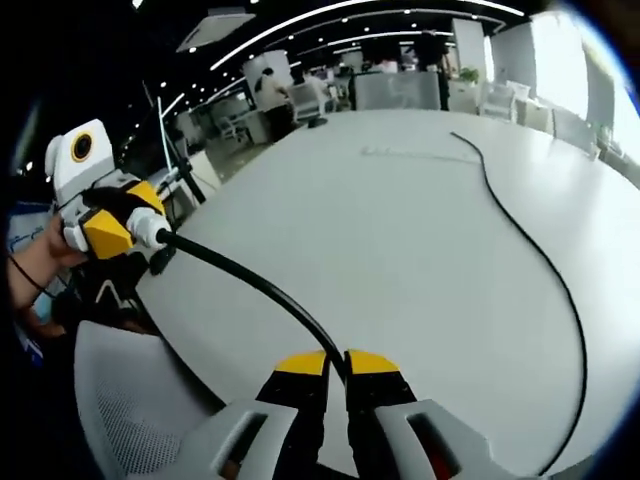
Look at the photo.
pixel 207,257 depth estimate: 9cm
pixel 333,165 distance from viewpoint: 49cm
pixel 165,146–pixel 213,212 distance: 26cm
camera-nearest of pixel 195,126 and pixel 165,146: Pixel 165,146
